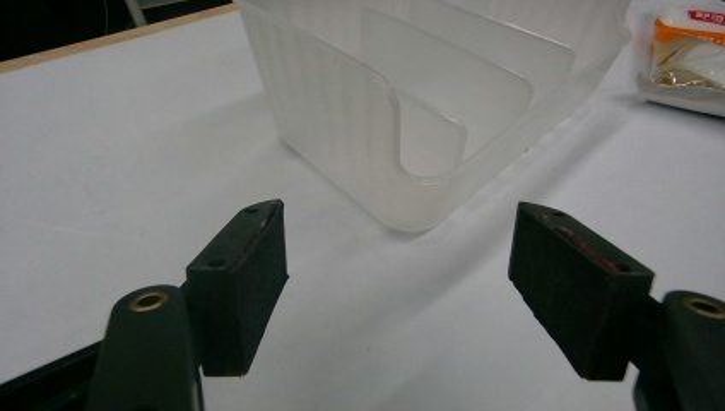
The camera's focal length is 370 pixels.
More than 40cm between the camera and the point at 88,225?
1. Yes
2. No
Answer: 2. No
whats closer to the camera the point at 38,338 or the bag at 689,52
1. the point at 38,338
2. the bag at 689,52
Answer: 1. the point at 38,338
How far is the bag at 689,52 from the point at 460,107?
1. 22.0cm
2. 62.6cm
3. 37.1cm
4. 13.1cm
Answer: 1. 22.0cm
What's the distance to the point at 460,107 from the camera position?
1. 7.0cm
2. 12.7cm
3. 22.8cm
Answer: 3. 22.8cm
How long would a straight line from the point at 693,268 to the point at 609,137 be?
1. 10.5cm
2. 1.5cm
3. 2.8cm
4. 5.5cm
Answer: 1. 10.5cm
